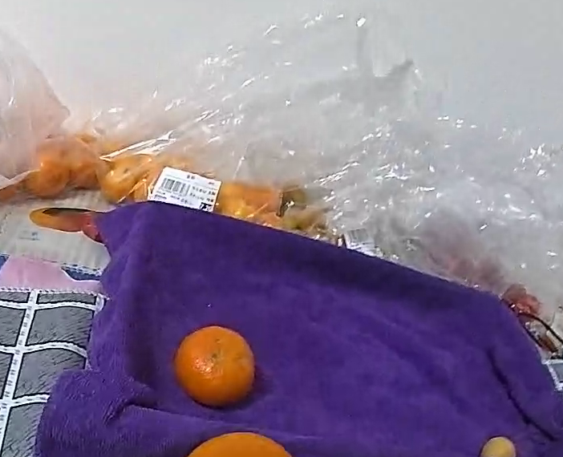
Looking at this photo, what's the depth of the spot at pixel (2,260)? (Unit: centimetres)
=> About 29.1 centimetres
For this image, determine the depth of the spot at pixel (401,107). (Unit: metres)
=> About 0.479 metres
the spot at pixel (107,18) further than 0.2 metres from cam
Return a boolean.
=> True
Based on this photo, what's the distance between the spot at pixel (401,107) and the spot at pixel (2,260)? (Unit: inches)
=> About 15.0 inches
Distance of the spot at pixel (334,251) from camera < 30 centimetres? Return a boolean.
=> False
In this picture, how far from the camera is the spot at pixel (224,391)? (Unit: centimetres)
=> About 23.2 centimetres
